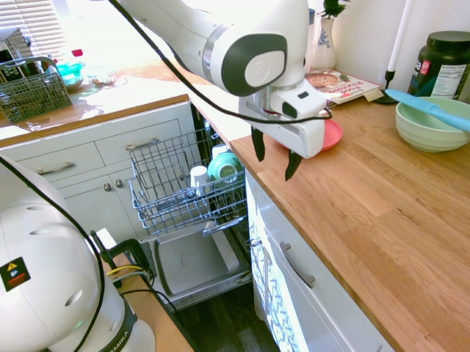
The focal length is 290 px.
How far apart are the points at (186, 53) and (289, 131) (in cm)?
22.1
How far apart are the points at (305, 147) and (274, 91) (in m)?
0.114
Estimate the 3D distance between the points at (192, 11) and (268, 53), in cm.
14.3
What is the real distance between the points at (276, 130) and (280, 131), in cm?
1.0
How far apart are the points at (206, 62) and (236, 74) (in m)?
0.055
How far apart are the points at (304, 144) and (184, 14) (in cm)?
28.1
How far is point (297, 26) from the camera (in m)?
0.409
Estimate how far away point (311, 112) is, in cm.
46.4
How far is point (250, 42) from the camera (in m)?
0.370
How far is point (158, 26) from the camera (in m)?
0.399
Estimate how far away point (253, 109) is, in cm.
57.6
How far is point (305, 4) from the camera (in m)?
0.404
